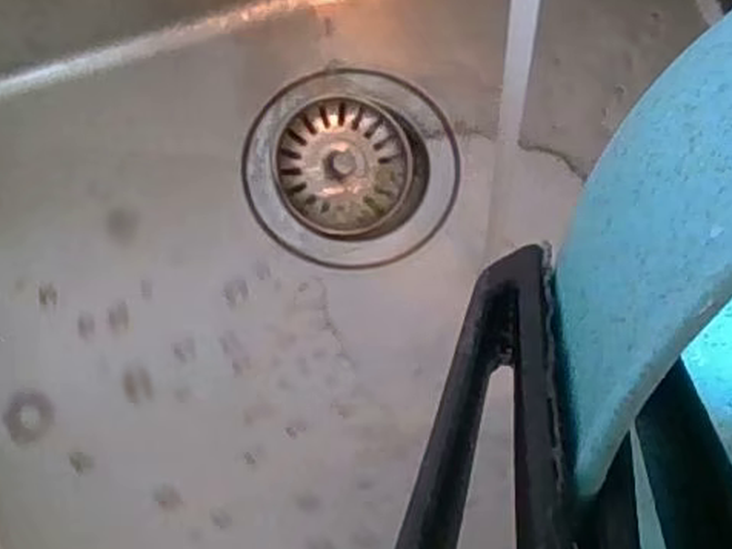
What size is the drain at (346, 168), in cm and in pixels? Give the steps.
Actual span ≈ 11.5 cm
Edges: (245, 168), (457, 168)
Apparent span = 457 - 245 = 212 px
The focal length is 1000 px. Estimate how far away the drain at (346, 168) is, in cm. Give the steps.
Distance = focal length · actual span / apparent span = 1000 · 11.5 / 212 = 54.2 cm
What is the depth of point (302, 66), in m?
0.55
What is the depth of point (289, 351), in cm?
51.5
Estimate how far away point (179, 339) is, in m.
0.51
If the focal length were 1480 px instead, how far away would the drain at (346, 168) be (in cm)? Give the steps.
Distance = focal length · actual span / apparent span = 1480 · 11.5 / 212 = 80.3 cm
